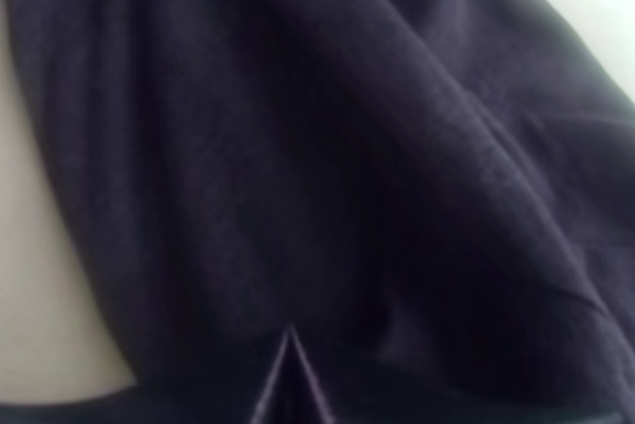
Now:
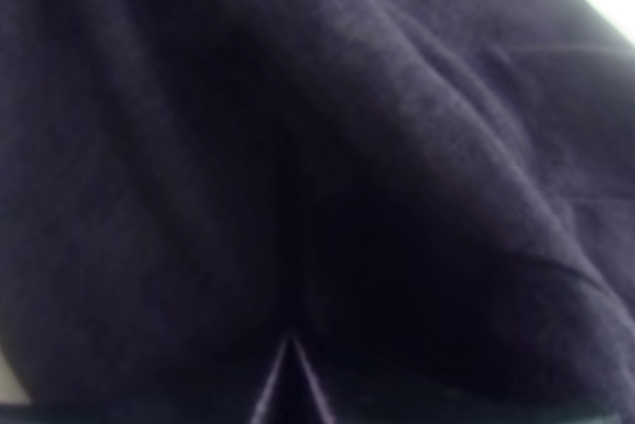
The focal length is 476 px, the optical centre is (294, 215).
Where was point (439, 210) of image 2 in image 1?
[499, 256]
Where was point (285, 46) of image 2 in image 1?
[391, 123]
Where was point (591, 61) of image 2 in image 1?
[608, 131]
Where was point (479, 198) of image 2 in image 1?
[527, 249]
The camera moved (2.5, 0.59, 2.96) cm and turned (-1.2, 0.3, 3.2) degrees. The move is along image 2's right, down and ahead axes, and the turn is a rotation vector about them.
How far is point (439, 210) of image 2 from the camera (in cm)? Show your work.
Same point in image 1: (499, 256)
Lens distortion: too large to triangulate
Depth: about 8.0 cm
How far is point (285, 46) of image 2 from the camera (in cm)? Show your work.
Same point in image 1: (391, 123)
Lens distortion: too large to triangulate
Depth: about 9.1 cm
